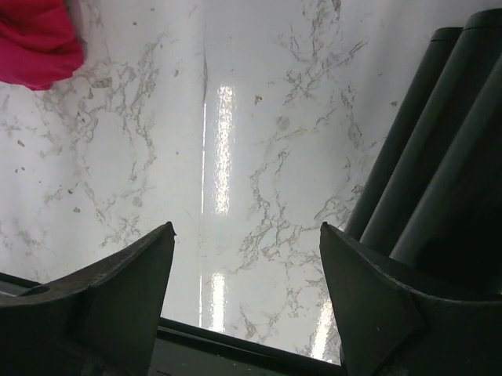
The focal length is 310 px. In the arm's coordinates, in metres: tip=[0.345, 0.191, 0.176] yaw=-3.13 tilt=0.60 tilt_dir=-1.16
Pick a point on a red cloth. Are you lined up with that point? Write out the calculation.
Red cloth: at (41, 48)
Spot straight below the gripper: (289, 160)
Offset right in the image ≈ -0.220 m
Offset up in the image ≈ 0.103 m
Image right, in the arm's axes = (cos(yaw), sin(yaw)) = (cos(-3.13), sin(-3.13)) = (-1.000, -0.012)
Image up, in the arm's axes = (-sin(yaw), cos(yaw)) = (0.012, -1.000)
Move = offset right * image right + offset up * image up = -0.220 * (-1.000, -0.012) + 0.103 * (0.012, -1.000) = (0.221, -0.100) m
Goal = tip + move = (0.345, 0.191) + (0.221, -0.100) = (0.566, 0.091) m
Distance to move = sqrt(0.221^2 + (-0.100)^2) = 0.243 m
Lined up (within 0.02 m)? 0.243 >= 0.02, so no
